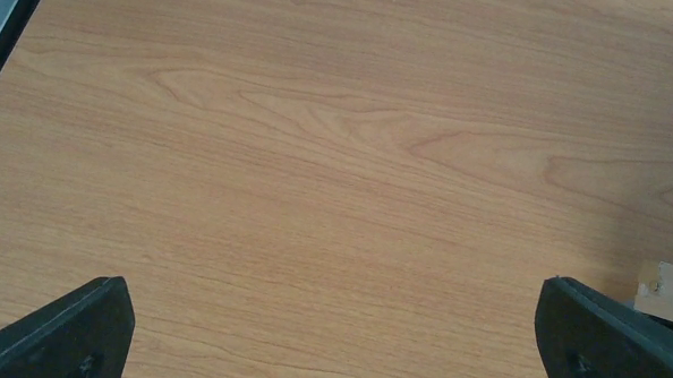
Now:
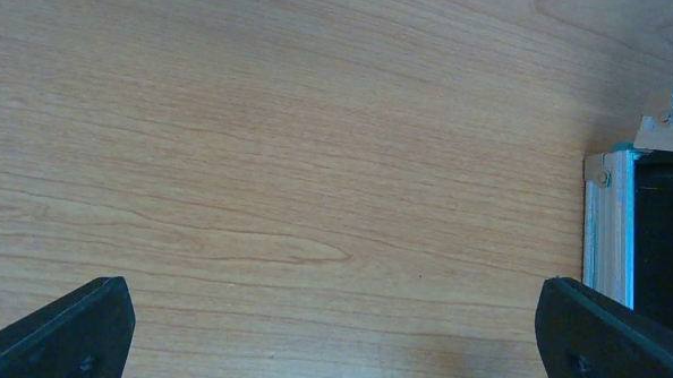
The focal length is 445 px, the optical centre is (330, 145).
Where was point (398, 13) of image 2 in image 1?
[428, 187]
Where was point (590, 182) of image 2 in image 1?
hidden
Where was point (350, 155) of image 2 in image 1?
[390, 305]
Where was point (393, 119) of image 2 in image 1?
[425, 275]
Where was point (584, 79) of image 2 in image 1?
[592, 240]
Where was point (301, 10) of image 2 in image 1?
[353, 187]
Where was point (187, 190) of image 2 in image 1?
[261, 331]
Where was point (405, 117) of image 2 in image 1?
[435, 273]
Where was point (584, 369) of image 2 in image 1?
on the gripper
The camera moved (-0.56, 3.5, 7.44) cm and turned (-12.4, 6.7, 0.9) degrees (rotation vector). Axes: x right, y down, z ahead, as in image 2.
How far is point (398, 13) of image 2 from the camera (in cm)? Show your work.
Same point in image 1: (428, 187)
Lens distortion: small
Corrected for the turn = (428, 187) rotated by (12.4, -6.7, -0.9) degrees = (374, 89)
Parallax in y = 89 − 13 = 76 px
Pixels from centre = 89 − 145 = -56 px
Depth = (focal length × move down − pixels from centre × move ahead) ÷ parallax = (445 × 3.5 − (-56) × 7.44) ÷ 76 = (1557.5 − (-416.64)) ÷ 76 = 1974.14 ÷ 76 = 26.0 cm
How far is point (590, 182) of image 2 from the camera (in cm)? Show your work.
Same point in image 1: hidden, so can't triangulate
Depth by eye ≈ 25.7 cm
